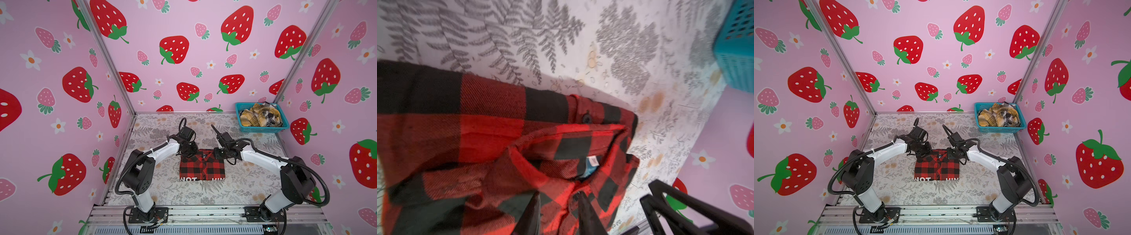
1. Determine how far the end effector tips are from the shirt at (491, 132). (Unit: inches) Number only.
2.7
